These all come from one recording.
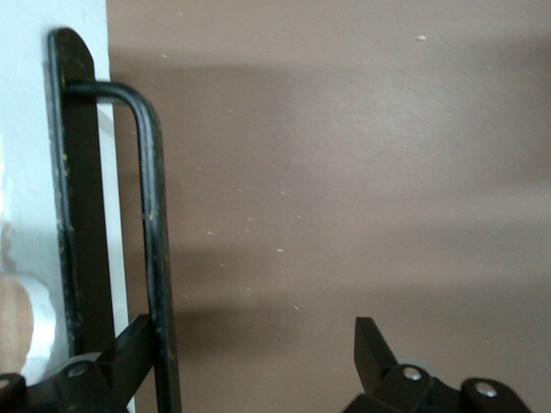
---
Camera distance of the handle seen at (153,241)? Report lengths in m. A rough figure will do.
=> 0.13 metres.
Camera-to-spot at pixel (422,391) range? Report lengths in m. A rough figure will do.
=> 0.10 metres.
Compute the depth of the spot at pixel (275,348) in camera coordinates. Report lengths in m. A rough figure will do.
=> 0.30 metres.
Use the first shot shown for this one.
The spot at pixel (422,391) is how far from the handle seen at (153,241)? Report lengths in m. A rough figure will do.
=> 0.10 metres.
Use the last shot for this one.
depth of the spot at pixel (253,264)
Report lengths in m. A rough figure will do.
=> 0.29 metres.
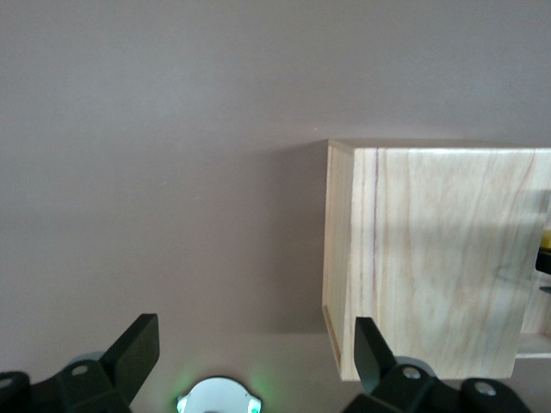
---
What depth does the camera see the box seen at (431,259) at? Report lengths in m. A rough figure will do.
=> 0.45 metres.
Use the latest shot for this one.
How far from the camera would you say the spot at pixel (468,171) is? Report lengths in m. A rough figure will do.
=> 0.42 metres.
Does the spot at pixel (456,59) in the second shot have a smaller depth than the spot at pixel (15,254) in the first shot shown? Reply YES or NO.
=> NO.
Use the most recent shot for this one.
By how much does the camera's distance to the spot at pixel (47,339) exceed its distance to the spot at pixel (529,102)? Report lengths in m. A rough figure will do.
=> 0.12 metres.
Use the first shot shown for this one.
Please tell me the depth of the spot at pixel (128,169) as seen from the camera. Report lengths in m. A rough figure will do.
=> 0.28 metres.
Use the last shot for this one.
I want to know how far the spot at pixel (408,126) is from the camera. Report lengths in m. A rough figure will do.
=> 0.61 metres.
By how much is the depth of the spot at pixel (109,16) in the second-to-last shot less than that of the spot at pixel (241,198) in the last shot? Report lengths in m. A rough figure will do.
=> 0.37 metres.
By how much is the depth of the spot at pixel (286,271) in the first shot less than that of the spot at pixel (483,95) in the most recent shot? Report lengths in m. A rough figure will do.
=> 0.30 metres.
